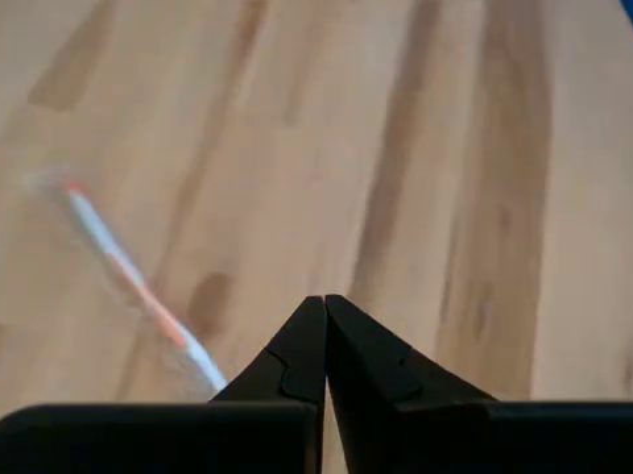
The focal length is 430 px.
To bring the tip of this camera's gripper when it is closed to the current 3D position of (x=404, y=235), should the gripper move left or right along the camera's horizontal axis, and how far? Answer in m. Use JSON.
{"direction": "right", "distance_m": 0.040}

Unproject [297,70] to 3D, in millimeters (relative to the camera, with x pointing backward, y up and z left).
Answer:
(-254, 99, 12)

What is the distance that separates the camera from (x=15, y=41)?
26.4 centimetres

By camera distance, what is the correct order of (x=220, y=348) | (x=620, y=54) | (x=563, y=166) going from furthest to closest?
(x=620, y=54)
(x=563, y=166)
(x=220, y=348)

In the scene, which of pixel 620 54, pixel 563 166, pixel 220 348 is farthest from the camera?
pixel 620 54

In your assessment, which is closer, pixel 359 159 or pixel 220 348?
pixel 220 348

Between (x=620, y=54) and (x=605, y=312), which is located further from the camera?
(x=620, y=54)

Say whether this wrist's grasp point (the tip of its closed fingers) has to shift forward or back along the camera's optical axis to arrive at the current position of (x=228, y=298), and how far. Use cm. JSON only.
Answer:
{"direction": "forward", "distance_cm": 9.8}

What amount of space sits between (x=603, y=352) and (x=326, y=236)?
13.5cm

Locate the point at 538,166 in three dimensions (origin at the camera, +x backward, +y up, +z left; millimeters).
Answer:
(-231, 37, -116)

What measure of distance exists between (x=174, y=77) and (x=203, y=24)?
4.3 centimetres

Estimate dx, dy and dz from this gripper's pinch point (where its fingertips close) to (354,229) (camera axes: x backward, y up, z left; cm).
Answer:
(-11.0, 2.2, -1.5)

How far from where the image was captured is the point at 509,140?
0.237 meters

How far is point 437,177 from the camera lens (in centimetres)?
22.9

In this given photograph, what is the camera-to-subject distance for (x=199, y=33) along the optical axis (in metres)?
0.265

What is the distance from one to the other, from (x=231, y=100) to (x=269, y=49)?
0.043 m

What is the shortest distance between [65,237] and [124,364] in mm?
77

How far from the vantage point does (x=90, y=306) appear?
20.6cm

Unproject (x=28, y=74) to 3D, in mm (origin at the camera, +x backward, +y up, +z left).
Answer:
(-255, 102, 181)

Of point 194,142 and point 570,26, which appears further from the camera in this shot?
point 570,26

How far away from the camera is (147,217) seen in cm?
22.2

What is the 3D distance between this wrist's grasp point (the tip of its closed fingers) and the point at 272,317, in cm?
10.0

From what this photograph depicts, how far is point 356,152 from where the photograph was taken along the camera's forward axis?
23.5 centimetres

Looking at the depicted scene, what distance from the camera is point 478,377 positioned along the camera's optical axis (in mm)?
195

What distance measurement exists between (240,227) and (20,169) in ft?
0.442

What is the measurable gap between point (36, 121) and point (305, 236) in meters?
0.177

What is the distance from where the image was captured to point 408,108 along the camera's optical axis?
24.4 centimetres
